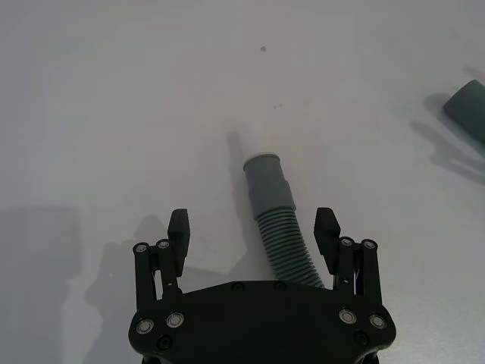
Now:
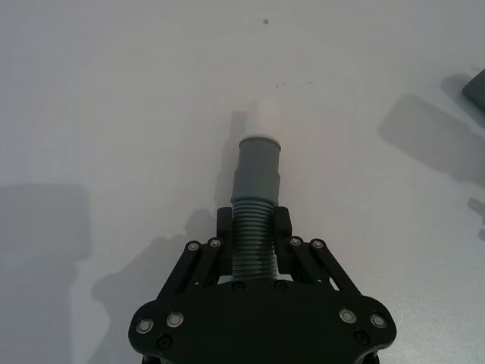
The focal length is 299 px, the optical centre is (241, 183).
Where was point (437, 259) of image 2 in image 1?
[426, 264]
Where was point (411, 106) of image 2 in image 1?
[397, 123]
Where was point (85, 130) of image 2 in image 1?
[99, 152]
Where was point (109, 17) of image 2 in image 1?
[119, 48]
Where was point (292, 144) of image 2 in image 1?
[289, 161]
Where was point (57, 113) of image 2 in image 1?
[73, 136]
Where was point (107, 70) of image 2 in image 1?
[118, 97]
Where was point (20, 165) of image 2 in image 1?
[40, 185]
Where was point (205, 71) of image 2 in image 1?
[208, 95]
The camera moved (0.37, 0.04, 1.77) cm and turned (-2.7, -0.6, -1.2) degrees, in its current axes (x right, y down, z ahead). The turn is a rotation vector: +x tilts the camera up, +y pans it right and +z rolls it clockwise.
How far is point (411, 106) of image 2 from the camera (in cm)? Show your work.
Same point in image 1: (397, 123)
Lens distortion: small
Without the rotation = (397, 123) rotated by (2.7, 0.6, 1.2) degrees = (404, 111)
Disparity in x = 404 − 411 = -7 px, too small to triangulate
Depth ≈ 24.7 cm
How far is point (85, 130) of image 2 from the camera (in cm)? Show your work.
Same point in image 1: (99, 152)
Lens distortion: small
Without the rotation = (99, 152) rotated by (2.7, 0.6, 1.2) degrees = (103, 135)
Disparity in x = 103 − 85 = 18 px
Pixels from centre = 103 − 241 = -138 px
Depth = (focal length × move right − pixels from centre × move ahead) / disparity = (299 × 0.37 − (-138) × 1.77) / 18 = (110.63 − (-244.26)) / 18 = 354.89 / 18 = 19.7 cm
